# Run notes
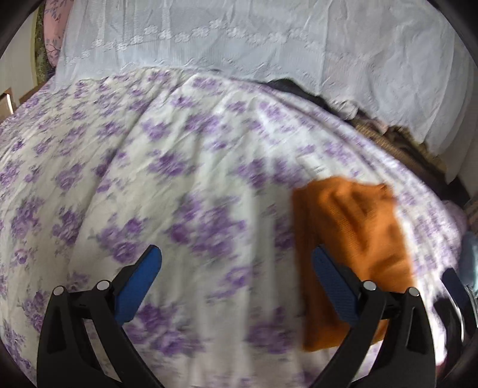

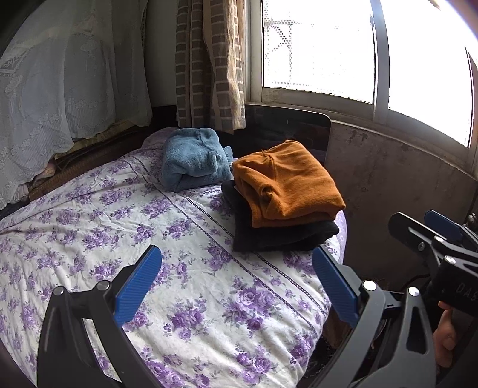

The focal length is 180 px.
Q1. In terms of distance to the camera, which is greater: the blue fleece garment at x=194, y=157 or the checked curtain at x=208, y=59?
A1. the checked curtain

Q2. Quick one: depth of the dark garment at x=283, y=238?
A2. 10.4 inches

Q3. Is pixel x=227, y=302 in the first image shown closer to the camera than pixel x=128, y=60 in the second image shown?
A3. yes

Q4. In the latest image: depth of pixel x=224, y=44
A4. 16.9 inches

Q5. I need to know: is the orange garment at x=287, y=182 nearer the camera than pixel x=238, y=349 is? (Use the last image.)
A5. no

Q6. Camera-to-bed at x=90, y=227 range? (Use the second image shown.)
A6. 12.4 inches

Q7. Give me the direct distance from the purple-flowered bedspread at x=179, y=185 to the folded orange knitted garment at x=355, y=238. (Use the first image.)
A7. 6.9 inches

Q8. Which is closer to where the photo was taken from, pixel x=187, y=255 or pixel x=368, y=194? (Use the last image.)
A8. pixel x=187, y=255

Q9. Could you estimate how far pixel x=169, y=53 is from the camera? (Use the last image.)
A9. 26.0 inches

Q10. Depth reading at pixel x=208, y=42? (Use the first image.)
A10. 16.0 inches

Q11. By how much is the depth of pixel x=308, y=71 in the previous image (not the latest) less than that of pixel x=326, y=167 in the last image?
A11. 6.9 inches

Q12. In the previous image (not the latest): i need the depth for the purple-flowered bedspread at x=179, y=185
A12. 7.3 inches

